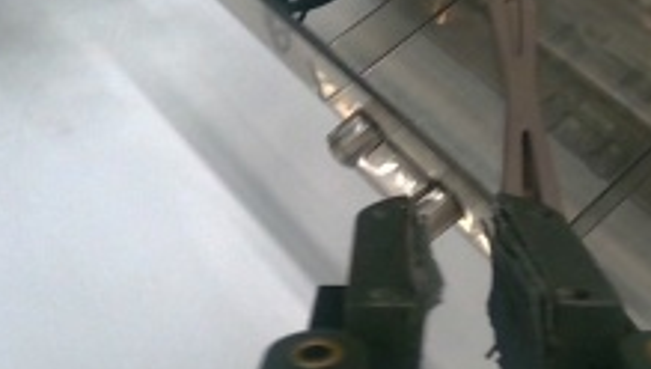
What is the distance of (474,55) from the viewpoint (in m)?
0.25

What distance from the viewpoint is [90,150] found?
0.27 meters

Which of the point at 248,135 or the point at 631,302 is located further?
the point at 248,135

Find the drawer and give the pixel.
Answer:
(545, 81)

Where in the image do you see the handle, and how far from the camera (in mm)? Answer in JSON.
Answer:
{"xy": [387, 171], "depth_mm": 137}

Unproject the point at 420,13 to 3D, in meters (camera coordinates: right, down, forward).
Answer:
(0.039, -0.068, 0.260)

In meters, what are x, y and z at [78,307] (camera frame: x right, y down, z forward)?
(-0.085, 0.043, 0.233)

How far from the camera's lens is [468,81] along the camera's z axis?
0.828 feet

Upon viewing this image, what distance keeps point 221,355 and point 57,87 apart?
0.14 metres

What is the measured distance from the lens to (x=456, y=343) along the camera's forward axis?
0.20m

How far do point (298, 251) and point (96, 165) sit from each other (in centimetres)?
9.1

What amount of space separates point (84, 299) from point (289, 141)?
92 mm

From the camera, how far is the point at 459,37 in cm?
24.7

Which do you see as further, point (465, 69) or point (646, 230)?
point (465, 69)

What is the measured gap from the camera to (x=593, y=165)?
0.21 metres

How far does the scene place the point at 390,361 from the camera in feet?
0.25

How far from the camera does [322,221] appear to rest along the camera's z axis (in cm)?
23.4

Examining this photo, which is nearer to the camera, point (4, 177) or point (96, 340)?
point (96, 340)

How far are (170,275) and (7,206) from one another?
7.4cm
